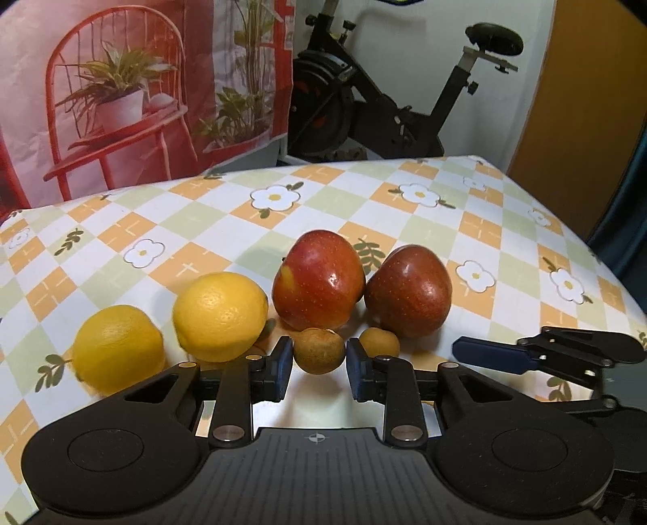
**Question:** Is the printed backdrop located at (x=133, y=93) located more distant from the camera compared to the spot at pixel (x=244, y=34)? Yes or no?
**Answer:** no

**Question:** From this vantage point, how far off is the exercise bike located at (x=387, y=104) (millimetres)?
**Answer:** 900mm

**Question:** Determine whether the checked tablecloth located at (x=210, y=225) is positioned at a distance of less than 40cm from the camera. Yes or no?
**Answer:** yes

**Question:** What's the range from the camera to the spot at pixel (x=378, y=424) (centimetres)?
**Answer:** 16.8cm

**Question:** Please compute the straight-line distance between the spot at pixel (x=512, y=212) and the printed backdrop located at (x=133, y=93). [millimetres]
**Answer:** 847mm

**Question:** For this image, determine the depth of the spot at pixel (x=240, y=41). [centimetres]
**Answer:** 73.9cm

